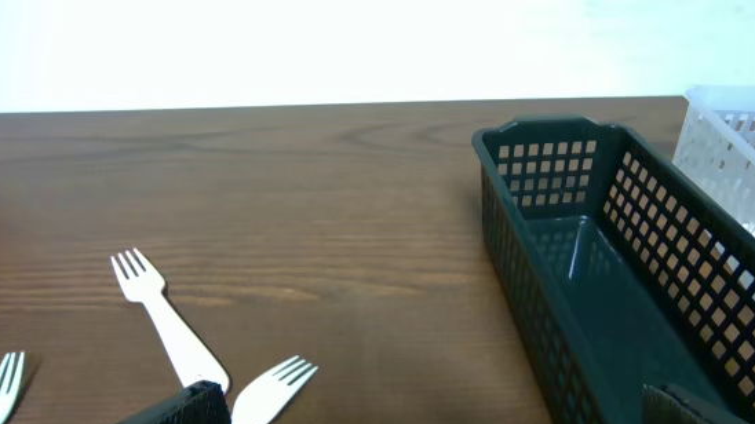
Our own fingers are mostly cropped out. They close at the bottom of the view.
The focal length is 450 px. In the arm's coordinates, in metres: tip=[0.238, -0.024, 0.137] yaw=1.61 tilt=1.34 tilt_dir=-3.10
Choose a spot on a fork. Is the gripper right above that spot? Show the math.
Fork: at (263, 398)
Spot straight below the gripper: below the image
Error right in the image ≈ -0.092 m
Error up in the image ≈ 0.089 m
Image right, in the arm's axes = (cos(yaw), sin(yaw)) = (cos(1.61), sin(1.61)) = (-0.039, 0.999)
Image up, in the arm's axes = (-sin(yaw), cos(yaw)) = (-0.999, -0.039)
Move = error right × image right + error up × image up = -0.092 × (-0.039, 0.999) + 0.089 × (-0.999, -0.039) = (-0.085, -0.095) m
Goal = tip + move = (0.238, -0.024) + (-0.085, -0.095) = (0.153, -0.119) m
Length of the move = √((-0.085)² + (-0.095)²) = 0.127 m
Lined up (within 0.02 m)? 0.127 ≥ 0.02, so no
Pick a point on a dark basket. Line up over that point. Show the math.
Dark basket: at (655, 300)
Spot straight below the gripper: below the image
Error right in the image ≈ 0.164 m
Error up in the image ≈ 0.171 m
Image right, in the arm's axes = (cos(yaw), sin(yaw)) = (cos(1.61), sin(1.61)) = (-0.039, 0.999)
Image up, in the arm's axes = (-sin(yaw), cos(yaw)) = (-0.999, -0.039)
Move = error right × image right + error up × image up = 0.164 × (-0.039, 0.999) + 0.171 × (-0.999, -0.039) = (-0.177, 0.157) m
Goal = tip + move = (0.238, -0.024) + (-0.177, 0.157) = (0.061, 0.133) m
Length of the move = √((-0.177)² + 0.157²) = 0.237 m
Lined up already (within 0.02 m)? 0.237 ≥ 0.02, so no
